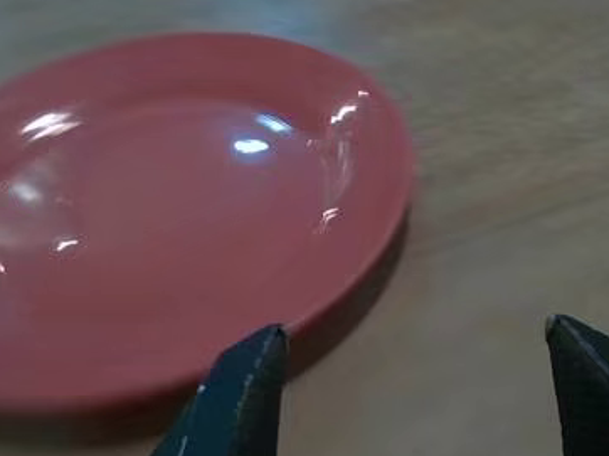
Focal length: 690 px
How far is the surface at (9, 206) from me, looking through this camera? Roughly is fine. Around 10 inches
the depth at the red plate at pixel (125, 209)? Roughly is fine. Around 10 inches
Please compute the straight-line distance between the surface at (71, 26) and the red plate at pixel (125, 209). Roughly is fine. Around 7 inches
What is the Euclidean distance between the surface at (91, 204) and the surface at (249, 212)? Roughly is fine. Around 2 inches
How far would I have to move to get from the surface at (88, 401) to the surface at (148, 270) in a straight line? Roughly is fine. Around 2 inches
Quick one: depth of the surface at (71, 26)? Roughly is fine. Around 15 inches
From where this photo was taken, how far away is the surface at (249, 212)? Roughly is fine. Around 10 inches
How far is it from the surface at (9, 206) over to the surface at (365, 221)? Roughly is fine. Around 5 inches
